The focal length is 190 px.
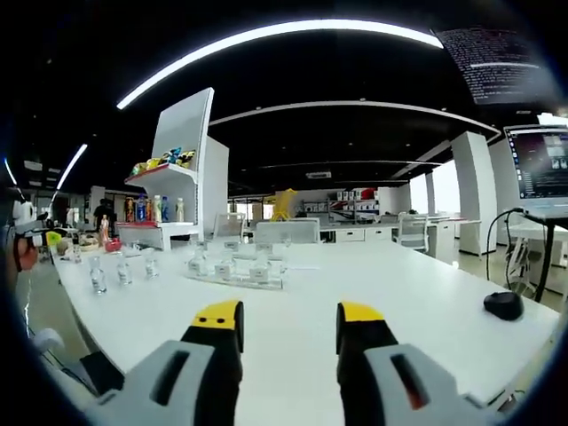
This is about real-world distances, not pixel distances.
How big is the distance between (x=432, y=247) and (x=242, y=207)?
5.321 metres

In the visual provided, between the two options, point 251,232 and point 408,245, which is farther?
point 251,232

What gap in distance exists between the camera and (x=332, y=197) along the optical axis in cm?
581.5

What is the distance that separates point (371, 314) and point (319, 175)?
5680mm

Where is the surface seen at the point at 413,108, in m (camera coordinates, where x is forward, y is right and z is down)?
(2.285, 2.061, -1.773)

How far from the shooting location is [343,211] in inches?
225.37

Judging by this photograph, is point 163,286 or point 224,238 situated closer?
point 163,286

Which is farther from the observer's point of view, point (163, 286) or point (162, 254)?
point (162, 254)

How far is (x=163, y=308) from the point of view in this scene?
11.27 inches

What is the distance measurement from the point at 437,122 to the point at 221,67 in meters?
4.003

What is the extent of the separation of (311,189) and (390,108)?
12.147ft

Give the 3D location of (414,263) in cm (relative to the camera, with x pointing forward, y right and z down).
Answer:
(55.5, 44.6, 17.8)

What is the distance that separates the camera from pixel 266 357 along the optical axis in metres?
0.190

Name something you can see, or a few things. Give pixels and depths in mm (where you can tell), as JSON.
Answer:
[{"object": "long white table", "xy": [356, 293], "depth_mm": 390}, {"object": "monitor", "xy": [540, 169]}, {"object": "black mouse", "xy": [504, 304]}]

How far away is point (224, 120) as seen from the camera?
2.981 meters

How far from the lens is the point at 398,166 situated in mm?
5031

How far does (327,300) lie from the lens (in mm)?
370

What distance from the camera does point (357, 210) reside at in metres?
5.686
